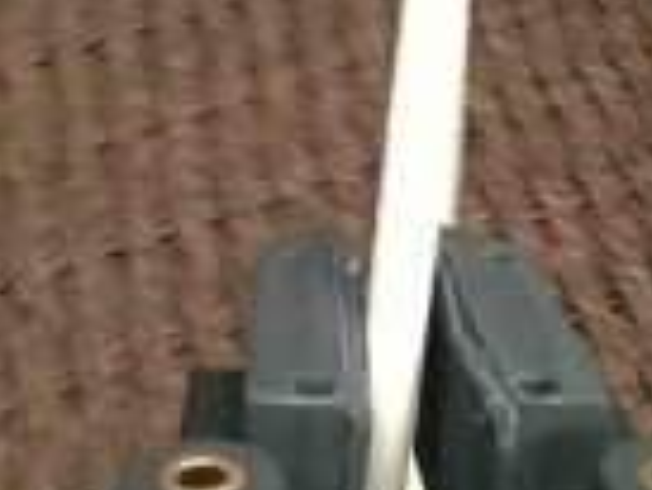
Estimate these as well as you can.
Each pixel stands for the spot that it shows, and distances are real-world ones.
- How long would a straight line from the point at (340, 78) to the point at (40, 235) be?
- 7.9 cm
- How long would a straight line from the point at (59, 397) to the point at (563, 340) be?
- 13.8 cm
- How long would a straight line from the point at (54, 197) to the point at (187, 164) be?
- 3.0 cm
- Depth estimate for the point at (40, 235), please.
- 21.6 cm
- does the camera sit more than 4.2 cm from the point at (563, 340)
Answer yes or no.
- Yes
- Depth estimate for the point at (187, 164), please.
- 22.8 cm
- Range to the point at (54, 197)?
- 22.0 cm
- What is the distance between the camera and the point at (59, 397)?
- 20.1 cm
